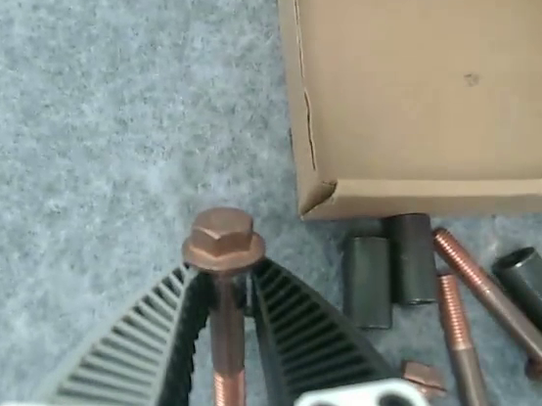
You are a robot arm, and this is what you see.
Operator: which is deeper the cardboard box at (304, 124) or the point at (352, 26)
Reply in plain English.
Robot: Depth comparison of the cardboard box at (304, 124) and the point at (352, 26): the farther is the point at (352, 26).
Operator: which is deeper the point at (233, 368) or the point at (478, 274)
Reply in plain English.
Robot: Depth comparison of the point at (233, 368) and the point at (478, 274): the farther is the point at (478, 274).
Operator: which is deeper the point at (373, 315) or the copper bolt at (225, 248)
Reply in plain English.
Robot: Depth comparison of the point at (373, 315) and the copper bolt at (225, 248): the farther is the point at (373, 315).
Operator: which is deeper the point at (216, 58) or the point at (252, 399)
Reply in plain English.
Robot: Depth comparison of the point at (216, 58) and the point at (252, 399): the farther is the point at (216, 58).
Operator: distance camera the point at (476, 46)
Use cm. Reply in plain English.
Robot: The distance between the lens and the point at (476, 46) is 22.1 cm.
